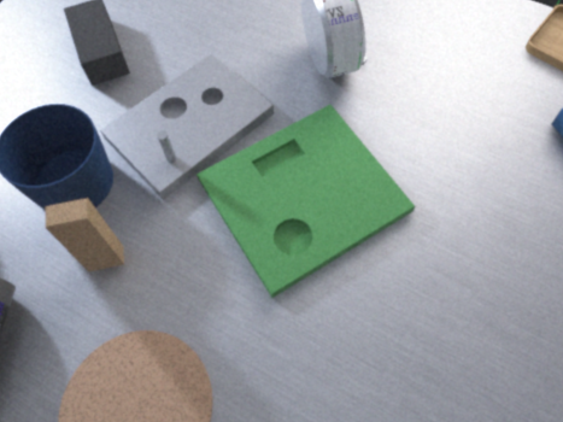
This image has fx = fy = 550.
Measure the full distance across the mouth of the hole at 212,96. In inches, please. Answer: ~0.8 inches.
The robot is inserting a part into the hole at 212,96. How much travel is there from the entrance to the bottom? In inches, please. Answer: ~0.4 inches.
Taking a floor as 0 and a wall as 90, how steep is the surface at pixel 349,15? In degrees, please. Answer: ~33 deg.
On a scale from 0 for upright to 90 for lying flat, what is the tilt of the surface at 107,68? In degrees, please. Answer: ~0 deg.
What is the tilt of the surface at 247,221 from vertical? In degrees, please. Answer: ~90 deg.
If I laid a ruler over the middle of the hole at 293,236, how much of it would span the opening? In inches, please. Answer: ~1.2 inches.
